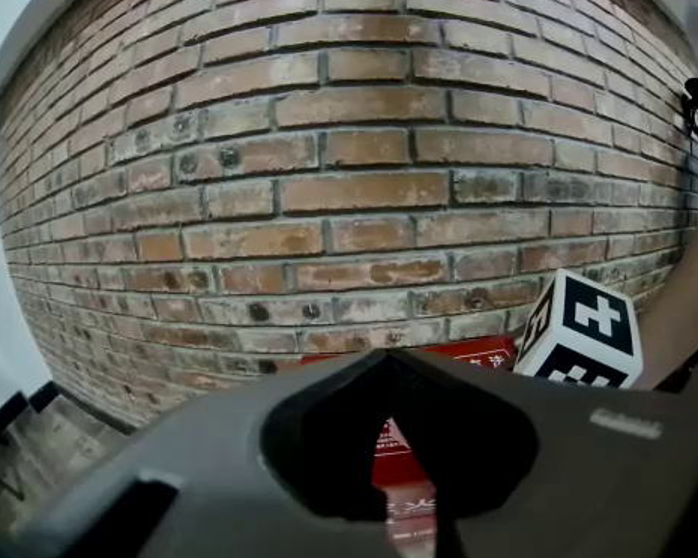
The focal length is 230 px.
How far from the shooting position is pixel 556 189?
257mm

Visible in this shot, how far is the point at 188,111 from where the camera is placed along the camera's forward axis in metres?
0.25

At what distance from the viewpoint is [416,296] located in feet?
1.12

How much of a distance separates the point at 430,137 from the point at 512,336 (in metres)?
0.35

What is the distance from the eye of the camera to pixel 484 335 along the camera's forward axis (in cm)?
36.5

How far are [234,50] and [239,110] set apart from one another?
10.2 centimetres

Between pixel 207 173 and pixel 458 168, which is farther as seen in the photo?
pixel 207 173

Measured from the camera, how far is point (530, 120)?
0.726 ft

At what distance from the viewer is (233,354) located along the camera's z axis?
1.346 feet

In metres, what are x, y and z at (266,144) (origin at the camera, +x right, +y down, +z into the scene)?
(-0.118, -0.179, 0.270)

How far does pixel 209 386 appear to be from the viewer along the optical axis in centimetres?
45.7

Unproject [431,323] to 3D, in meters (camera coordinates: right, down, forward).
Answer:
(0.134, 0.076, 0.358)

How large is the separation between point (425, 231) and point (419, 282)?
0.08 m

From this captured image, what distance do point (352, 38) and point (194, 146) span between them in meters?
0.28

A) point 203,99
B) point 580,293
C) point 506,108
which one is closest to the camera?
point 580,293

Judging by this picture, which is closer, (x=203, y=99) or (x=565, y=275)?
(x=565, y=275)

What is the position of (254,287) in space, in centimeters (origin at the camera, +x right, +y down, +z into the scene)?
(-14.9, 1.5, 35.1)

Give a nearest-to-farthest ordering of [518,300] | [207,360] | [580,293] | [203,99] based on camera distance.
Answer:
1. [580,293]
2. [203,99]
3. [518,300]
4. [207,360]

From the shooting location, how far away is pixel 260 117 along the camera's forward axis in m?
0.26

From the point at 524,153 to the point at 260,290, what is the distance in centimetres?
46.1

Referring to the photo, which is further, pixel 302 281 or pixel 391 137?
pixel 302 281

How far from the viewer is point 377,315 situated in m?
0.36

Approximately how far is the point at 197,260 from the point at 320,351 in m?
0.25
